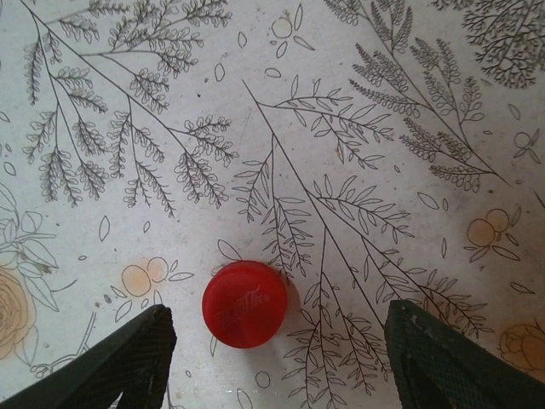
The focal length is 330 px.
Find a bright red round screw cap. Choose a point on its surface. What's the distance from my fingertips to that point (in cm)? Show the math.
Where the fingertips would meet: at (280, 318), depth ≈ 9.6 cm
Bright red round screw cap: at (244, 298), depth ≈ 11.7 cm
Ahead = object depth − fingertip depth = 11.7 − 9.6 = 2.1 cm
Right of the fingertips ≈ -1.2 cm
Down from the fingertips ≈ 0.0 cm
Distance = √(ahead² + right² + down²) = √(2.1² + (-1.2)² + 0.0²) = 2.4 cm
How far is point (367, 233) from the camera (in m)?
0.123
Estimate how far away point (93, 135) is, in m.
0.131
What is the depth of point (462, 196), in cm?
12.0
